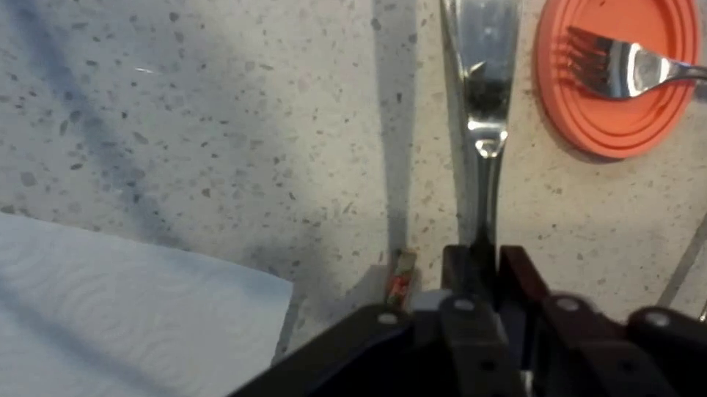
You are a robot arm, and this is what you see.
Input: Out of the spot at column 706, row 140 and the coral disc near column 606, row 137, which one is the farther away?
Output: The spot at column 706, row 140
Input: Out of the fork near column 634, row 69 and the spot at column 9, row 132, which one is the farther away?
Output: The fork near column 634, row 69
Input: Out of the spot at column 664, row 396 and the spot at column 115, row 34, which one is the farther away?
Output: The spot at column 115, row 34
